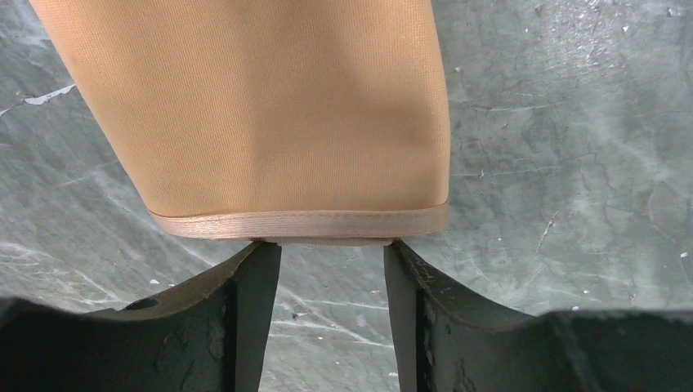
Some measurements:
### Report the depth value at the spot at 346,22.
~9 cm

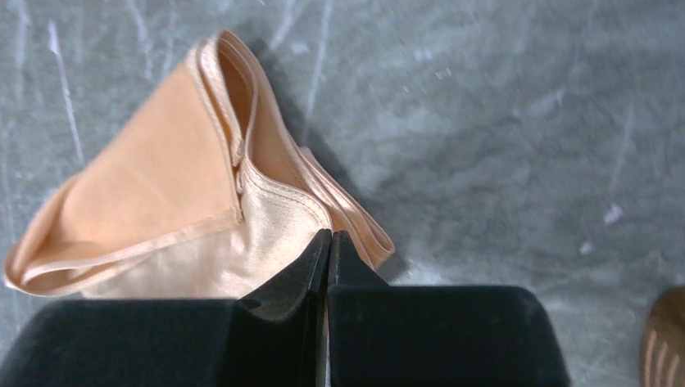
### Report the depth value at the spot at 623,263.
~12 cm

